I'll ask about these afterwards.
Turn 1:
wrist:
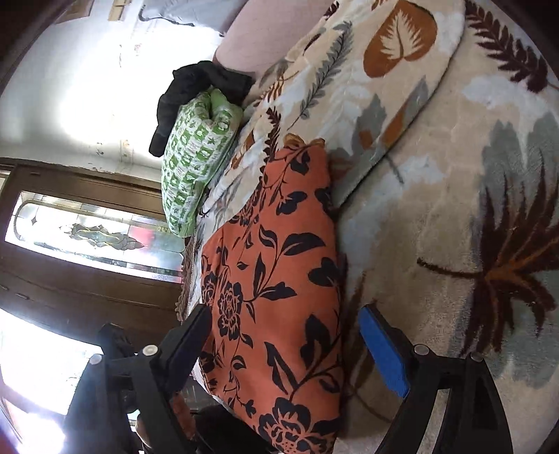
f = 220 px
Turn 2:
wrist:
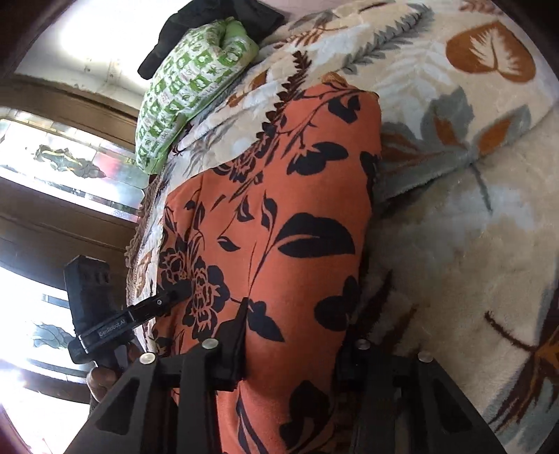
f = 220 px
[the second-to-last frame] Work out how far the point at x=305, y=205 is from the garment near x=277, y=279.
roughly 6.1cm
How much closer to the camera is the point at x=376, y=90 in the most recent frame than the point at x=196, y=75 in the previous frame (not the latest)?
29.6cm
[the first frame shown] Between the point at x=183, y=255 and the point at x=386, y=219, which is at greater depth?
the point at x=183, y=255
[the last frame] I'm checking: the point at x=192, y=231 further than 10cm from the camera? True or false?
true
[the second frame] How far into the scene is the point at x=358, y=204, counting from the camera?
roughly 8.6cm
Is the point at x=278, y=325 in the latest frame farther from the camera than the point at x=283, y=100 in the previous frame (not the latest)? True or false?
false
